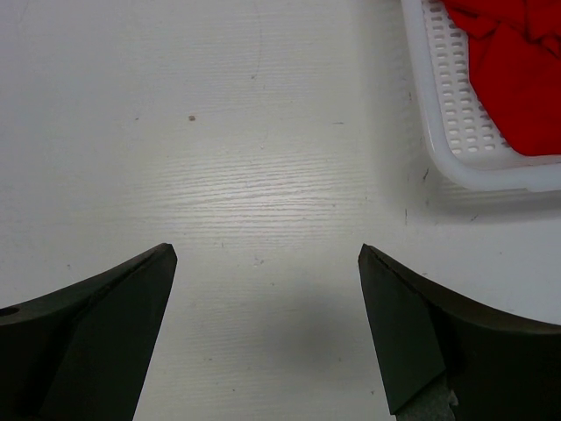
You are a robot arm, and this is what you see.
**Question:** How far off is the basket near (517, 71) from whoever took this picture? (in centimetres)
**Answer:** Approximately 31.7 centimeters.

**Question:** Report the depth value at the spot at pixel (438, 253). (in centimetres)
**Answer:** Approximately 32.1 centimeters.

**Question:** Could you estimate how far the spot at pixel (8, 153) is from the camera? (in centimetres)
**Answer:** Approximately 34.1 centimeters.

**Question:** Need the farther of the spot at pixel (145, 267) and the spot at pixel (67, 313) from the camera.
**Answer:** The spot at pixel (145, 267).

